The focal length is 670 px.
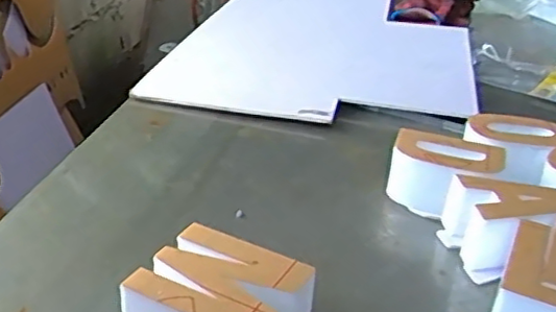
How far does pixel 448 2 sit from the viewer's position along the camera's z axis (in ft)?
3.34

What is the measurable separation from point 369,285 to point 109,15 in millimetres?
1977

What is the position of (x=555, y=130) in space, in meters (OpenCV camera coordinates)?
(0.237, -0.021, 0.581)

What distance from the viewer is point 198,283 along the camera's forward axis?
1.186ft

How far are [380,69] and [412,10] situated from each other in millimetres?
128

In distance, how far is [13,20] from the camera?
64.95 inches

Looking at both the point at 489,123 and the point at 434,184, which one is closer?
the point at 434,184

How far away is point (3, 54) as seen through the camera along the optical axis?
159.7cm

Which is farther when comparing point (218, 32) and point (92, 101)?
point (92, 101)

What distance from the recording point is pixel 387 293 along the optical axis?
17.36 inches

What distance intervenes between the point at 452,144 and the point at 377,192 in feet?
0.23

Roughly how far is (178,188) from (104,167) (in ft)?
0.21

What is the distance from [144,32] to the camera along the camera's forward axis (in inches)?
94.87

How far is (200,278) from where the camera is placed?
365mm

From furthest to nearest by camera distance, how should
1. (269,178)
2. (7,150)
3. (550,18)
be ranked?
(7,150) > (550,18) > (269,178)

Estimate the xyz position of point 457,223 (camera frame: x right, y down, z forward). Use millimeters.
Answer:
(129, 49, 486)

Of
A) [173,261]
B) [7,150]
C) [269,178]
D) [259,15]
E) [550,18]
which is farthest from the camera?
[7,150]

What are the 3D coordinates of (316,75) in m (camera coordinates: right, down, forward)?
(0.070, -0.146, 1.225)

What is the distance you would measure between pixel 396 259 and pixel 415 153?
0.09 meters

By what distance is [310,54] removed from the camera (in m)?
1.24

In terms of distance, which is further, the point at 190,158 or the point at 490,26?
the point at 490,26

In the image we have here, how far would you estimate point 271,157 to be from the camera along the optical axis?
592mm

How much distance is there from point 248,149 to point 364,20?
0.51m
